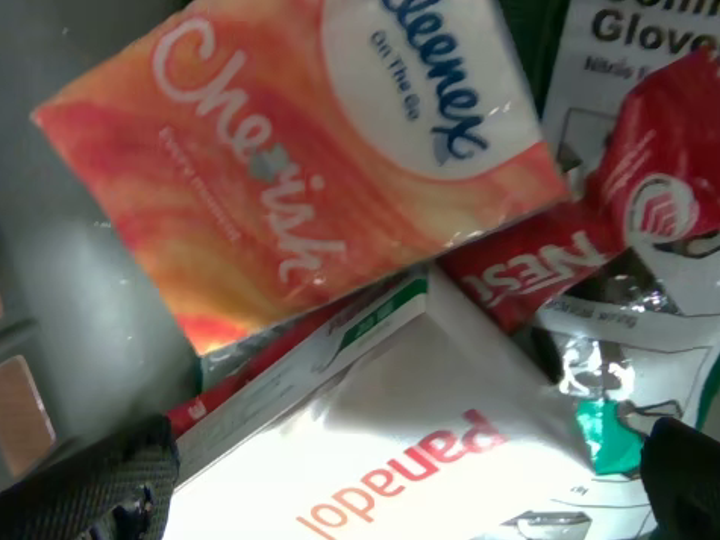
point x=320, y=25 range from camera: 72 millimetres.
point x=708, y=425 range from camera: 121 millimetres.
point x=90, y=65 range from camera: 112 millimetres.
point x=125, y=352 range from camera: 139 millimetres.
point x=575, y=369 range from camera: 112 millimetres.
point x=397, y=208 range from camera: 79 millimetres.
